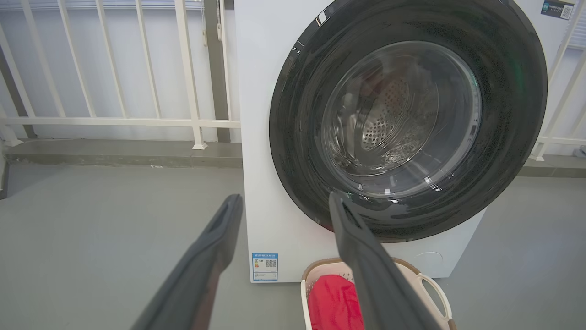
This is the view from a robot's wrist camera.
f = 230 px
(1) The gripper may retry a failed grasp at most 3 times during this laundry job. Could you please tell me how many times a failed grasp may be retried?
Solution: At most 3 times
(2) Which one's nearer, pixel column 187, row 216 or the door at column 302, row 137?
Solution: That's the door at column 302, row 137.
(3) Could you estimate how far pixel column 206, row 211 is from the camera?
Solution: About 0.793 metres from the camera.
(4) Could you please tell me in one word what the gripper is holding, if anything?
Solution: Nothing
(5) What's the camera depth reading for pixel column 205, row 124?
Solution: About 1.111 metres.
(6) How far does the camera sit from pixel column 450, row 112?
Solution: Somewhere near 0.433 metres.
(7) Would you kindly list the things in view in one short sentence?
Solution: A front-loading washing machine, a basket with red fabric, a white railing, a grey floor and two gripper fingers are in view.
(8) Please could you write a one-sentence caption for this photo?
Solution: A robot gripper faces a white front-loading washing machine with a laundry basket in front of it.
